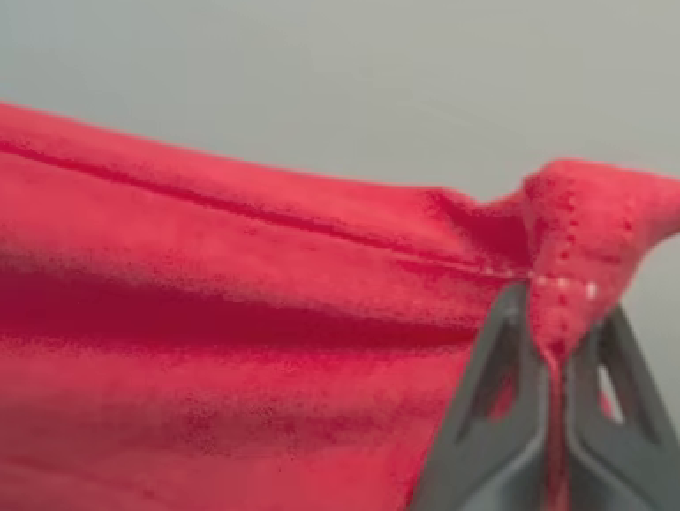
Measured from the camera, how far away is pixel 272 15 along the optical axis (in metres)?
0.63

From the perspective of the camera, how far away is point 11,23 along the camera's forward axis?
0.74m

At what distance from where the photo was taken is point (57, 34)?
0.73 meters

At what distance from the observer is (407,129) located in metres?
0.64

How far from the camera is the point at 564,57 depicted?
552 mm

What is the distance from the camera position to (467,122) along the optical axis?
0.62 meters

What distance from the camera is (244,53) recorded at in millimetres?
662

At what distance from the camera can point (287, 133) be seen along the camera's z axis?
0.69m
